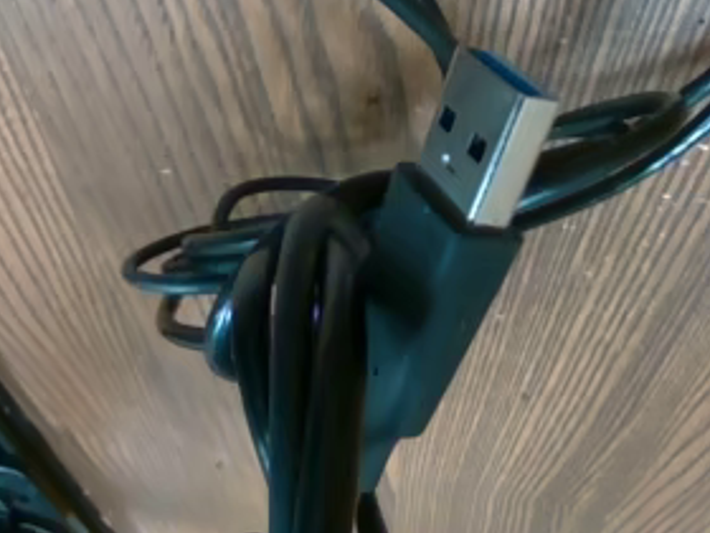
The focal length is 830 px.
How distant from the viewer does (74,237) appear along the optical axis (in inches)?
11.51

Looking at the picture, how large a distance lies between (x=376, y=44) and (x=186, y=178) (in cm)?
8.2

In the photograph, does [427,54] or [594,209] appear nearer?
[427,54]

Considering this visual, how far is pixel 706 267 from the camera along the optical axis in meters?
0.26

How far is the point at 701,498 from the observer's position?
1.286 feet

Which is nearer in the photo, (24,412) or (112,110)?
(112,110)

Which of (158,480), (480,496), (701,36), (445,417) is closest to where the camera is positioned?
(701,36)

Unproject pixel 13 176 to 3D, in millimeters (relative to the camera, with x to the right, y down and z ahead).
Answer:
(-114, -30, 268)

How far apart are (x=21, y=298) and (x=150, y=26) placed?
6.62 inches

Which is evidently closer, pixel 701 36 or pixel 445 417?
pixel 701 36

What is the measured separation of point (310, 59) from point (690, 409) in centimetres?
21.3

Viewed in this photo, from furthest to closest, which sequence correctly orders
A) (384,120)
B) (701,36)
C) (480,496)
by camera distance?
(480,496) → (384,120) → (701,36)

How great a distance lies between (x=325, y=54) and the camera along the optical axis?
0.21m

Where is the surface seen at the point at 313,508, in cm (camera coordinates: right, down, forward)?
(-0.4, 2.3, 7.9)

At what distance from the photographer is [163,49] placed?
21.6 centimetres

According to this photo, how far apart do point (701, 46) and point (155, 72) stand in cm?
13.6

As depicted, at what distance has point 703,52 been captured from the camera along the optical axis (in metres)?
0.20

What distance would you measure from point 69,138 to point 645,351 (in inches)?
8.23

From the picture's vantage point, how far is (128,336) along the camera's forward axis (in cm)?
34.8

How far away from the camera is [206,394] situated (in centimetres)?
38.1

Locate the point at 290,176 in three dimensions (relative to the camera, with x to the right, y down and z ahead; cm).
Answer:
(-2.0, -2.7, 25.0)

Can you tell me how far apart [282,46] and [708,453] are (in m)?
0.26

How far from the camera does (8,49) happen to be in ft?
0.73
